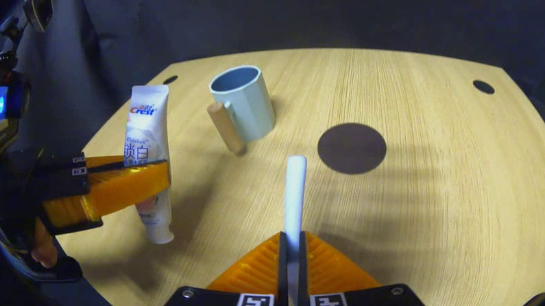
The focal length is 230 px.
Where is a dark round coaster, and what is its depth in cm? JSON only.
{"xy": [352, 147], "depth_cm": 26.0}
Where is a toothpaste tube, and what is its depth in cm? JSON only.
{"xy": [145, 148], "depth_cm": 15.9}
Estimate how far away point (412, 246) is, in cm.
17.0
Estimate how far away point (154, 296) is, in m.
0.17
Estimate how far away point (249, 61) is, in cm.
49.3
